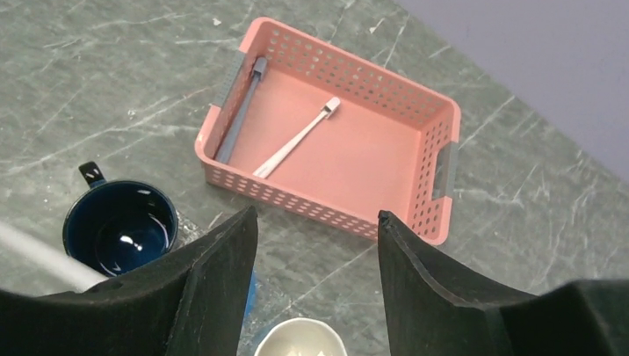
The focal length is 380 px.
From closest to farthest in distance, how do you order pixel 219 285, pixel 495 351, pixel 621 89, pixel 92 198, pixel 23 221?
pixel 495 351 < pixel 219 285 < pixel 92 198 < pixel 23 221 < pixel 621 89

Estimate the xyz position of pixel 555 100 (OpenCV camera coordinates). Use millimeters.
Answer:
(423, -135, 643)

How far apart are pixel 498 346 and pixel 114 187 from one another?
1.207 feet

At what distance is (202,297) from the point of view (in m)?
0.09

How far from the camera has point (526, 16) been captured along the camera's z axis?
568mm

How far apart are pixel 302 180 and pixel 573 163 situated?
1.669 ft

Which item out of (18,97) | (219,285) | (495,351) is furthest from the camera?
(18,97)

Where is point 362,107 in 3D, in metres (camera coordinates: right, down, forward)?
(0.072, -0.105, 0.563)

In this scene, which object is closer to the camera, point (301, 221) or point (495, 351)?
point (495, 351)

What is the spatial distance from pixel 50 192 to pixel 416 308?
0.45 meters

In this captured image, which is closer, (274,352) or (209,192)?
(274,352)

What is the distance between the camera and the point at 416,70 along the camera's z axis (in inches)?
24.70

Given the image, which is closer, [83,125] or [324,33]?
[83,125]

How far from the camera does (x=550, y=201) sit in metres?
0.61

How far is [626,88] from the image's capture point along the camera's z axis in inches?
22.09

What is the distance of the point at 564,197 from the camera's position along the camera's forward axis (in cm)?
62.5

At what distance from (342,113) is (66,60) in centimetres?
35.3

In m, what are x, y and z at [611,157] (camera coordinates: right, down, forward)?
(0.540, -0.037, 0.663)

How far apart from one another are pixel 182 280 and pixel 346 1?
64.5cm

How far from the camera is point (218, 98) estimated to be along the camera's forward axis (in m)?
0.41

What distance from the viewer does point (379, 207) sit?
0.52m

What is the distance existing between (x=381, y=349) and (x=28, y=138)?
464 millimetres

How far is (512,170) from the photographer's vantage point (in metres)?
0.61
